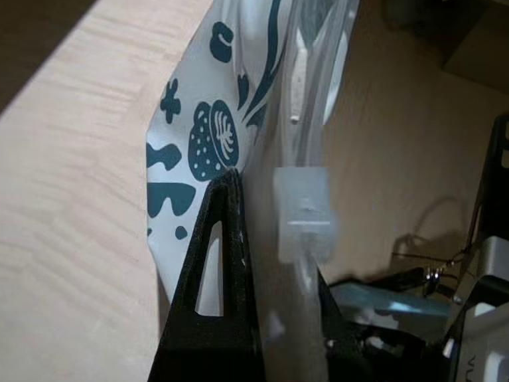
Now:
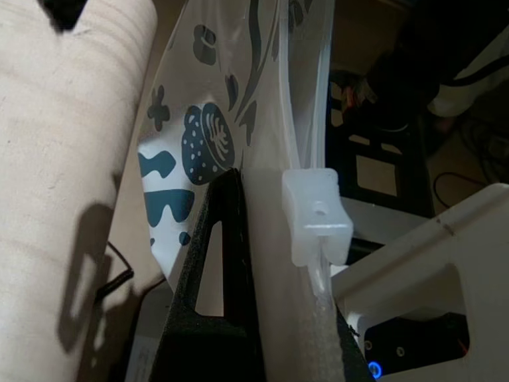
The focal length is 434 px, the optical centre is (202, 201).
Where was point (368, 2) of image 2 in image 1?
out of view
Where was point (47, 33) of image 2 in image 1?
hidden
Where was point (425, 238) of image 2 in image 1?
out of view
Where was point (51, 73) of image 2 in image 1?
hidden
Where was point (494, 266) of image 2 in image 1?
out of view
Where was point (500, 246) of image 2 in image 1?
out of view
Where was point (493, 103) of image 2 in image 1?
out of view
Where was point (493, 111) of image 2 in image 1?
out of view
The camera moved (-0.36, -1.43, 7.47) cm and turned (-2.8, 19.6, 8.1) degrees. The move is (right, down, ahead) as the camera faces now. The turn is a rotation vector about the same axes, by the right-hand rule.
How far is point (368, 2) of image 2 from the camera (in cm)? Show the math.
Same point in image 1: out of view, so can't triangulate
Depth by eye ~ 124.7 cm
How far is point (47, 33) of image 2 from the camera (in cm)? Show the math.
Same point in image 1: hidden, so can't triangulate
Depth by eye ~ 26.5 cm
